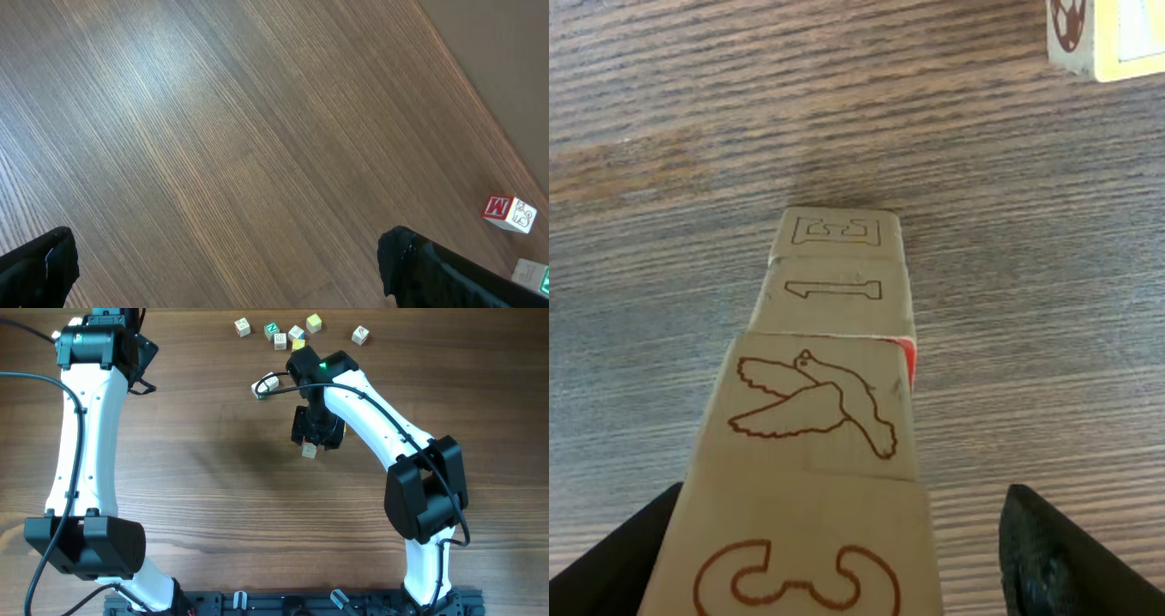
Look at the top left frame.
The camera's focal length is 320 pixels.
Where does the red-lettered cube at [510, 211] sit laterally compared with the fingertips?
right: 30.2 cm
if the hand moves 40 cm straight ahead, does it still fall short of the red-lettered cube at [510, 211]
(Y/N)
N
